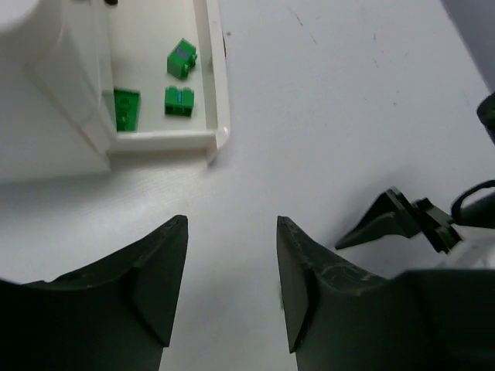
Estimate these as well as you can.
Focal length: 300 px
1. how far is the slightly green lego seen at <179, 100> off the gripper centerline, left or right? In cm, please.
left by 6.7 centimeters
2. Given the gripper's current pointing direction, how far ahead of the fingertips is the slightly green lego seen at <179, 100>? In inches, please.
approximately 8.5 inches
